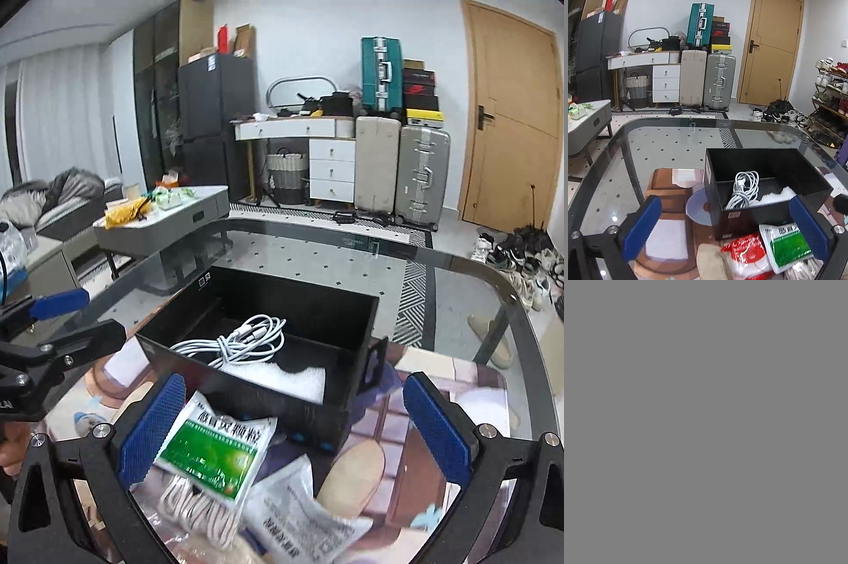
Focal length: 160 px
A string stretched from the red-white packet seen at (750, 253) to the surface at (779, 43) would measure 108 in.
The straight-line distance between the shiny disc seen at (696, 205) and the surface at (787, 126) is 21 in.
Looking through the camera, the surface at (787, 126) is about 24 in away.
The straight-line distance between the surface at (786, 59) and the black box seen at (747, 215) is 107 in.
The distance of the surface at (710, 113) from the surface at (707, 34) is about 40 in.
From where the picture was taken, the surface at (710, 113) is about 76 in away.
The distance from the camera to the red-white packet seen at (750, 253) is 6 in.
Comparing the surface at (802, 59) and the shiny disc seen at (696, 205), the more distant object is the surface at (802, 59).
